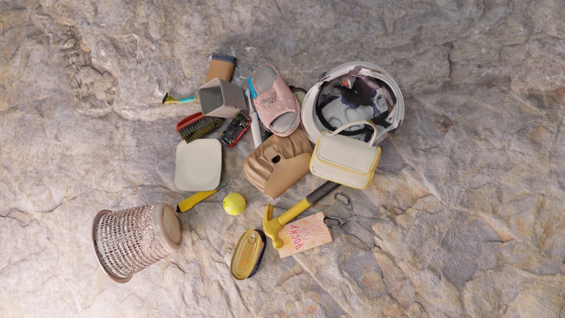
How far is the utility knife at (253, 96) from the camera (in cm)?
122.6
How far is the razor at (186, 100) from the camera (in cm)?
131.5
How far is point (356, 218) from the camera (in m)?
1.070
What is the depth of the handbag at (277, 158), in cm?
112.7
